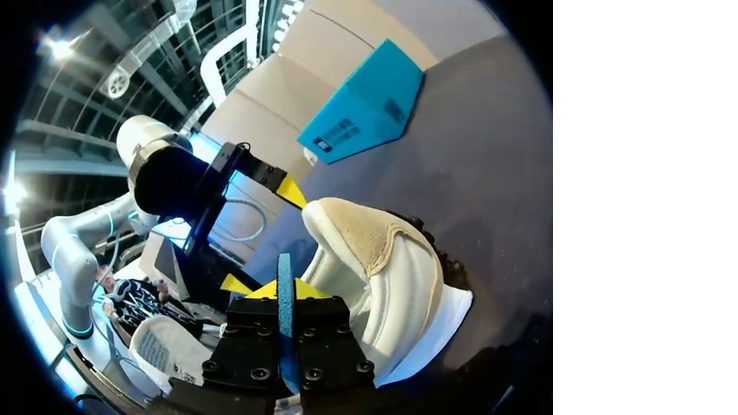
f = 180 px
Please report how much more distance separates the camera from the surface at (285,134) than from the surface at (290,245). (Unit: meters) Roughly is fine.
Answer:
1.4
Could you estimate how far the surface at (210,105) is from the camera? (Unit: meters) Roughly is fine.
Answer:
5.0
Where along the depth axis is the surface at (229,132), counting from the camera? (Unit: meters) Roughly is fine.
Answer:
1.8
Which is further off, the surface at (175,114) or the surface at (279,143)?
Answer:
surface at (175,114)
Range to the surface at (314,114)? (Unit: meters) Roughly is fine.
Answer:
1.9
